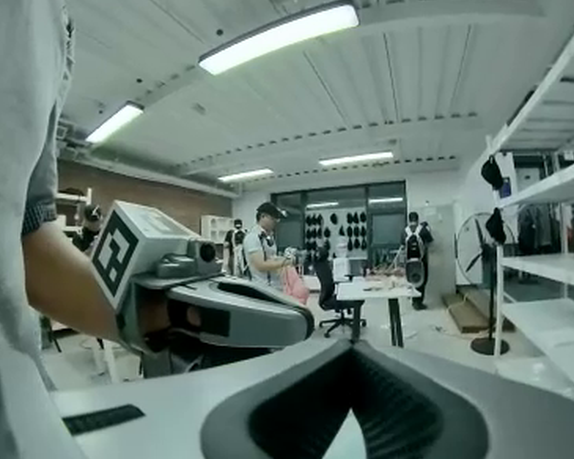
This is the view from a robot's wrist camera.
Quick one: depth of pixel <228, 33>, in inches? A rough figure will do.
64 inches
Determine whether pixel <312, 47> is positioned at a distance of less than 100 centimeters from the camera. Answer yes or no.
no
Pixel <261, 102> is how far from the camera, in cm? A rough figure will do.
267 centimeters
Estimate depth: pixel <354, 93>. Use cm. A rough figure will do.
235 centimeters
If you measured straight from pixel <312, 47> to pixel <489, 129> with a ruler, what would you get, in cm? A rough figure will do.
254 centimeters
